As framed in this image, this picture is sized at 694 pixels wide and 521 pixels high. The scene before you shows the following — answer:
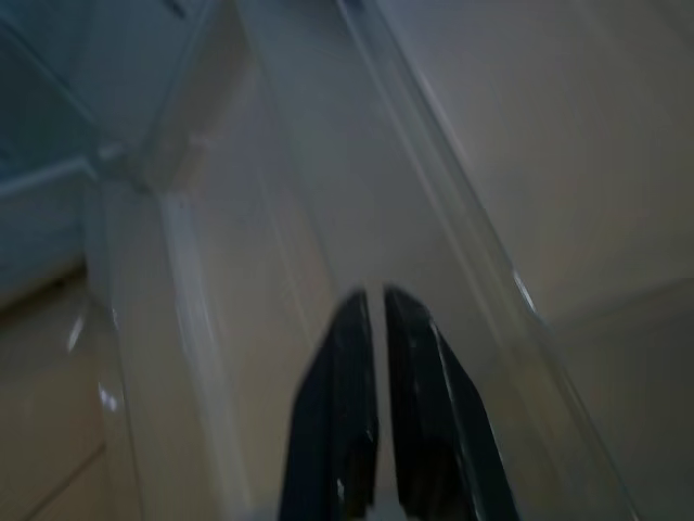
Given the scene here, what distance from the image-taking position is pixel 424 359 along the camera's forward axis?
0.077 m

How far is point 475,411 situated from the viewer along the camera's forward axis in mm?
71

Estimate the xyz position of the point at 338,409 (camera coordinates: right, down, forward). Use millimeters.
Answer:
(-1, 24, 70)

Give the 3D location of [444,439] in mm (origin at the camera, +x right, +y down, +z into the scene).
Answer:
(15, 27, 66)

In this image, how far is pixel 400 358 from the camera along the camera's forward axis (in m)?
0.081

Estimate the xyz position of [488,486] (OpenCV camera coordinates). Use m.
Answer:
(0.020, 0.032, 0.061)

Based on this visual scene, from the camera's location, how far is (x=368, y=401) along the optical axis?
0.237 ft

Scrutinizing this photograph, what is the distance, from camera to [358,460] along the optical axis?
66 mm

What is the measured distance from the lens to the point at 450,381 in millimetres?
74

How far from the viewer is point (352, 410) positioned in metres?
0.070

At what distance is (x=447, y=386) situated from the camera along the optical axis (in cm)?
7.3

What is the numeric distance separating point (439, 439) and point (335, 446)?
0.63 inches

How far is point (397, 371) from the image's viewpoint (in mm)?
80
